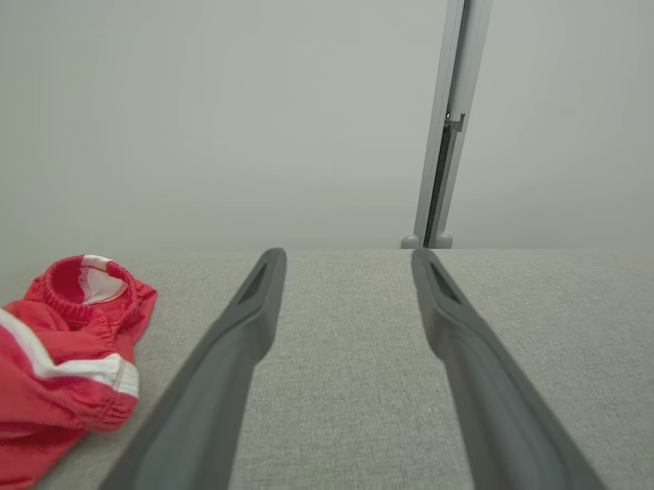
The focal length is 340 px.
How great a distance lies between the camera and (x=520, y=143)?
2.149 feet

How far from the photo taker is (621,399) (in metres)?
0.210

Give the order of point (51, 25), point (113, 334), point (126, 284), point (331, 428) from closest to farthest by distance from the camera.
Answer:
point (331, 428), point (113, 334), point (126, 284), point (51, 25)

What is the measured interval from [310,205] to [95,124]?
0.404m

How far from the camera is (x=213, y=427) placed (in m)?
0.061

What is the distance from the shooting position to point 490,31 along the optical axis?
1.836 feet

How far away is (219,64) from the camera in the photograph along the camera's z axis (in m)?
0.567

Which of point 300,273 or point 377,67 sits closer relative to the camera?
point 300,273

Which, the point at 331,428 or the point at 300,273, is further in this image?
the point at 300,273

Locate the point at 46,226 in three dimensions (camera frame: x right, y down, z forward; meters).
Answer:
(-0.553, -0.037, 0.686)

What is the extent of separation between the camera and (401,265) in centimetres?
37.9

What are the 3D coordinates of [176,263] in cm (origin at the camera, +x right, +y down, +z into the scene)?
(-17.0, 2.1, 39.0)

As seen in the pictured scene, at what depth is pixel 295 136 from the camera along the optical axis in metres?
0.627

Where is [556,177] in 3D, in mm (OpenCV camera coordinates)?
(513, -151, 689)

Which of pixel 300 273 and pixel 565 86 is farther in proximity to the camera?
pixel 565 86

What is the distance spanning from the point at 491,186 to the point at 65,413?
0.754 meters

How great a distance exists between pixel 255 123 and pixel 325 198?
193 mm

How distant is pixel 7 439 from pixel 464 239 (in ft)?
2.534

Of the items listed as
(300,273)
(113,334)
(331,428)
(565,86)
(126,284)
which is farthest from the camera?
(565,86)

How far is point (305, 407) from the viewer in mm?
215

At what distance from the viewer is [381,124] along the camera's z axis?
2.043ft

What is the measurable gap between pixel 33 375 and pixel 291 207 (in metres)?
0.544

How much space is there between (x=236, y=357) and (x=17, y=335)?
0.196 meters
